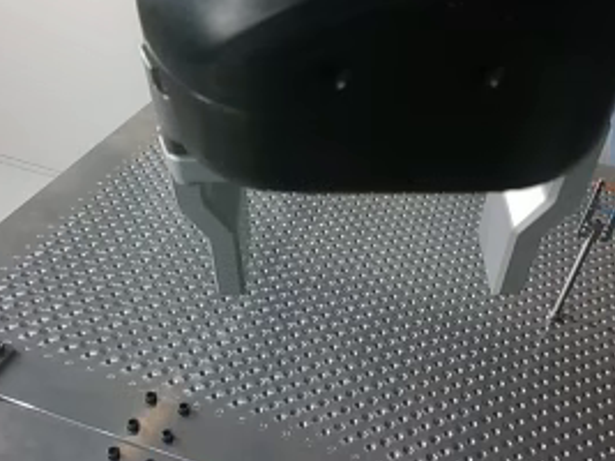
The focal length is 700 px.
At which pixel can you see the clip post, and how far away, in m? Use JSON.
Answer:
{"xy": [581, 259], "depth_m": 0.687}

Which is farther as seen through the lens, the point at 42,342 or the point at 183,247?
the point at 183,247

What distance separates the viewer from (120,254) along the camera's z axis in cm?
73.8

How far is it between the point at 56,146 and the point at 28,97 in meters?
0.143

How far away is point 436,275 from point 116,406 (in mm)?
378

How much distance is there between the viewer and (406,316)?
28.21 inches

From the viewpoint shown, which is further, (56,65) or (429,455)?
(56,65)

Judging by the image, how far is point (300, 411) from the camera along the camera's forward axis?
1.963 feet

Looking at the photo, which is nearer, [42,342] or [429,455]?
[429,455]

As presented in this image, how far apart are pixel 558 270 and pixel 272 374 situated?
0.386 m

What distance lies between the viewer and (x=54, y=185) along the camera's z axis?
82.3 cm

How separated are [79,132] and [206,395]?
1.449 m

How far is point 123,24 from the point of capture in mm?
1679

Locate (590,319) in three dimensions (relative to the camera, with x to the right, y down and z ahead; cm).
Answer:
(30.6, 9.6, 75.3)

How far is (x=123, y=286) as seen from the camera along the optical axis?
0.696 metres

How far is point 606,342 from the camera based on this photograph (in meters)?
0.725

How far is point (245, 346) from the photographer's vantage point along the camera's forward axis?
65.1 cm

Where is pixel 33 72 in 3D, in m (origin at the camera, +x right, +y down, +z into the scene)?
(-0.707, -0.406, 1.835)
